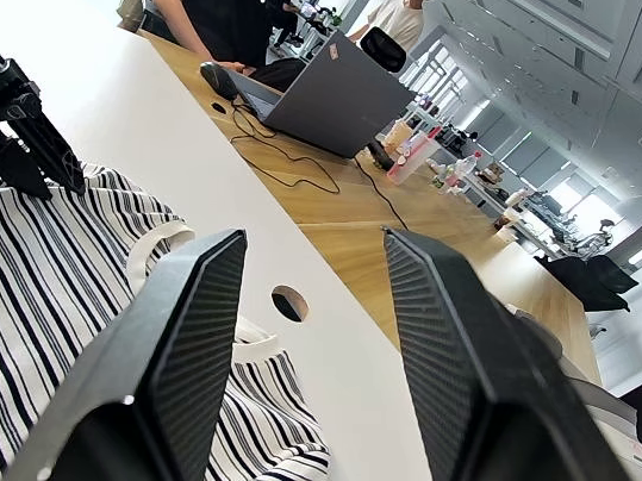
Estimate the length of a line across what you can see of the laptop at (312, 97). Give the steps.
Physical size ~ 21.8 cm
Endpoints: (284, 131), (356, 46)
Size in the image = sqrt((356 - 284)**2 + (131 - 46)**2) = 111 px
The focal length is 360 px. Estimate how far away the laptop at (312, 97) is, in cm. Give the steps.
Depth = focal length * physical size / size in the image = 360 * 21.8 / 111 = 70.7 cm
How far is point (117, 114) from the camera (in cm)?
44.2
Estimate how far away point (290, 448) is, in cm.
25.9
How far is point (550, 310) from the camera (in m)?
1.002
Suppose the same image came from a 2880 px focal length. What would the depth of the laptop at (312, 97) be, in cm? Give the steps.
Depth = focal length * physical size / size in the image = 2880 * 21.8 / 111 = 565.6 cm
